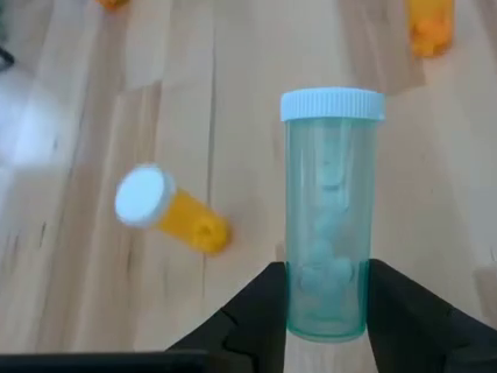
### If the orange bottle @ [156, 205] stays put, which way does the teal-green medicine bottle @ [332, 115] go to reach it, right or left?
left

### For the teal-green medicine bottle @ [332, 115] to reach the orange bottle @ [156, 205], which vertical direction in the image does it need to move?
down

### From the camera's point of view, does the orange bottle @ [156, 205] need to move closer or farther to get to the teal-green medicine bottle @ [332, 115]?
closer

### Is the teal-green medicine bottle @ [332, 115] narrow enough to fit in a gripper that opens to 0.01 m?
no

